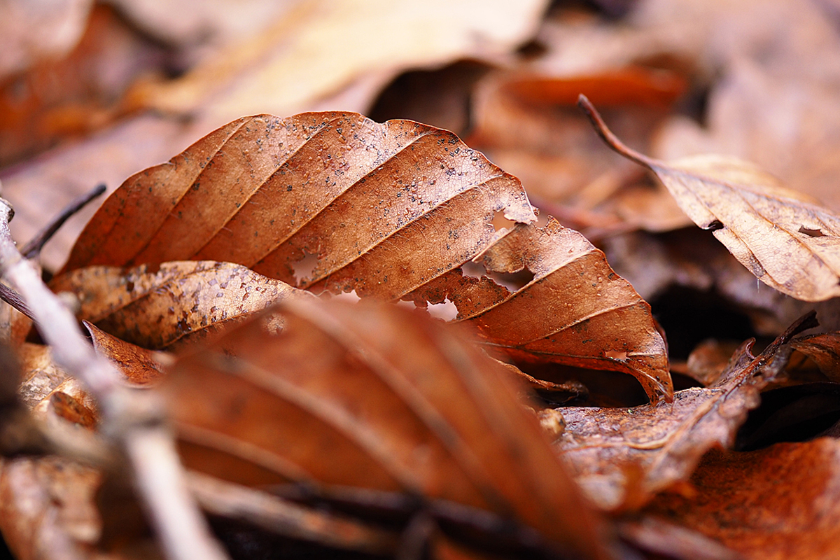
The point at x=263, y=456 and the dry brown leaf at x=372, y=235: which is further from the camera?
=> dry brown leaf at x=372, y=235
Determine whether the leaf stem at x=610, y=135 is located at a distance greater than 6.4 inches from the camera. (yes/no)
=> no
Give me the depth of the thin branch at x=59, y=222. (Unit: inches) A rough figure will do.
=> 4
Does the point at x=694, y=205 fall at a range of less than 10 inches from the camera? (yes/no)
=> yes
what is distance of the point at x=598, y=301 to the camera
(Unit: inches) A rough figure will do.
=> 3
the camera and the point at x=432, y=402 less than 2 inches apart? (yes/no)
=> no
